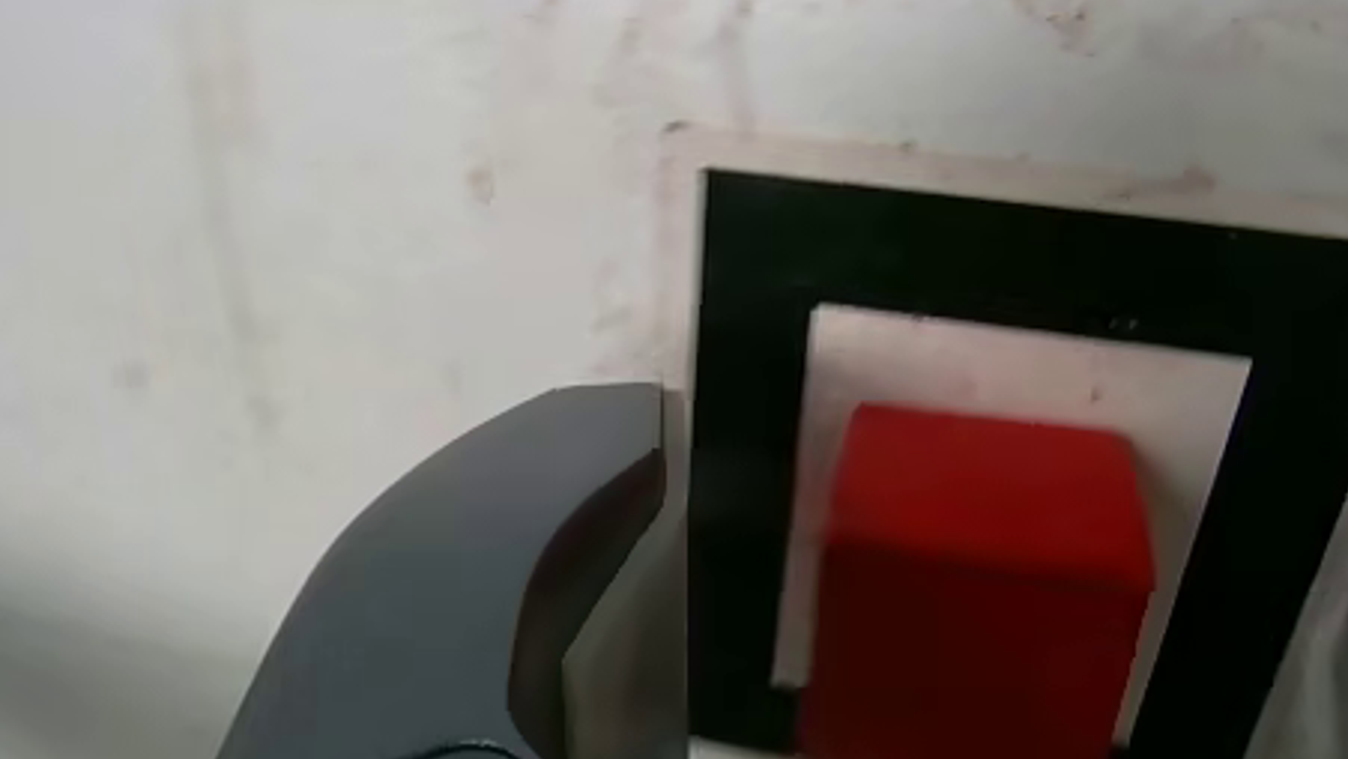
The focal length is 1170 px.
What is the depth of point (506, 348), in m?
0.19
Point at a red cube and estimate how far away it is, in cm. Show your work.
Location: (987, 575)
Edges: (821, 572), (1141, 630)
Size in pixels = √((1141 - 821)² + (630 - 572)²) = 325 px
Real size ≈ 3.8 cm
Distance = focal length × real size / size in pixels = 1170 × 3.8 / 325 = 13.7 cm
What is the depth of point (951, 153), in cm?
15.5
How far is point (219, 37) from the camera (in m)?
0.17
